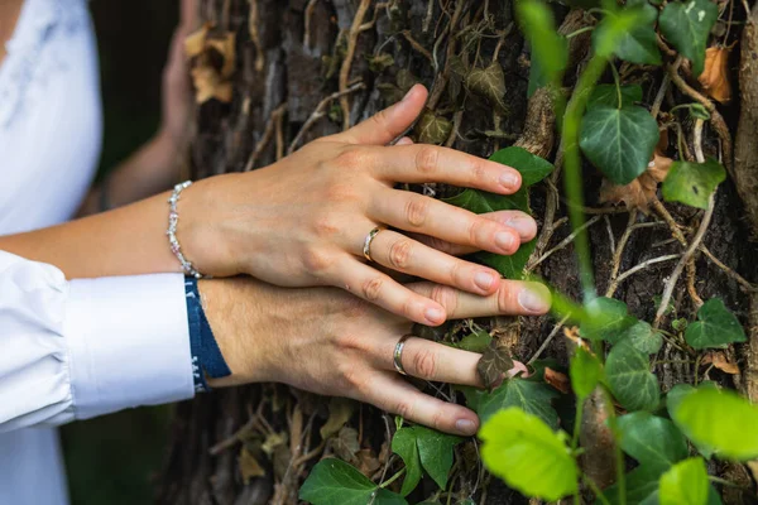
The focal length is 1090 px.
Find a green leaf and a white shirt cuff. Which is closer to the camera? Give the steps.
Green leaf: pixel (528, 455), depth ≈ 42.7 cm
White shirt cuff: pixel (128, 342), depth ≈ 61.3 cm
Comparison: 42.7 < 61.3
Answer: green leaf
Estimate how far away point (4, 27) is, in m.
0.816
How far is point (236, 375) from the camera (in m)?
0.628
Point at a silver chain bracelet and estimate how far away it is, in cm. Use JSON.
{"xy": [173, 230], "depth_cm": 63.3}
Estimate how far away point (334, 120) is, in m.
0.661
